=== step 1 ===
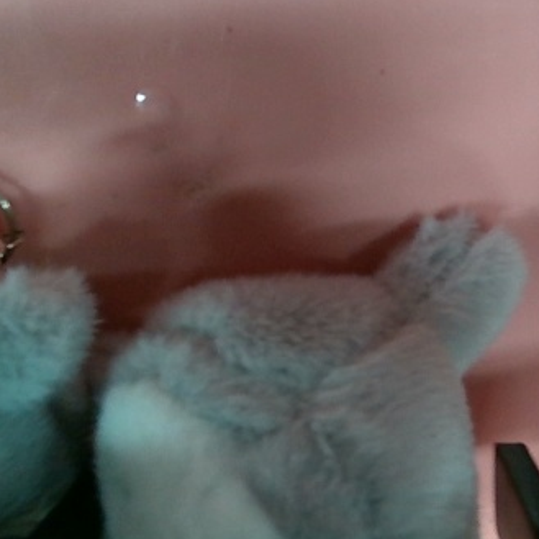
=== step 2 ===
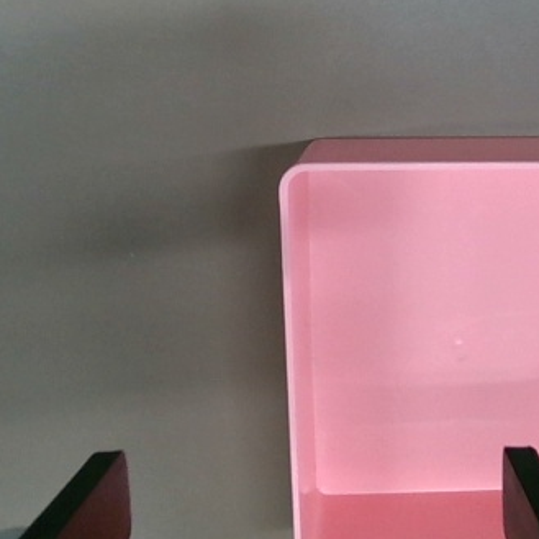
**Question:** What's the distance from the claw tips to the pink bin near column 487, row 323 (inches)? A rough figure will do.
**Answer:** 13 inches

